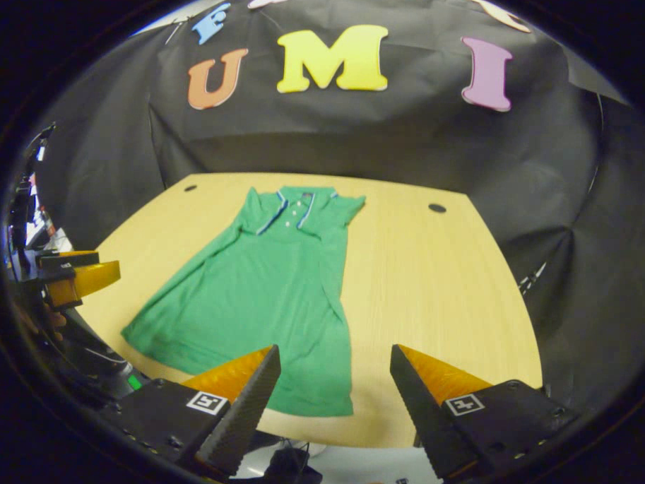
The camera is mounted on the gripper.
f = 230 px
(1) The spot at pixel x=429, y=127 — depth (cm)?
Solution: The depth is 54.0 centimeters.
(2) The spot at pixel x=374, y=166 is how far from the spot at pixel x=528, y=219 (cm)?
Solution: Around 58.1 centimeters, point to point.
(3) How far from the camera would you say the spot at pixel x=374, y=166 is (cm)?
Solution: About 69.4 centimeters.
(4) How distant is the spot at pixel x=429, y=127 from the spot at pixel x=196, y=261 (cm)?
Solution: It's about 72.3 centimeters.
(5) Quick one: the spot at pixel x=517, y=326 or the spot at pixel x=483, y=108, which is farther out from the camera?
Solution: The spot at pixel x=483, y=108 is farther.
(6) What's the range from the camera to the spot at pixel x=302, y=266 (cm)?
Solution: 40.5 centimeters or so.
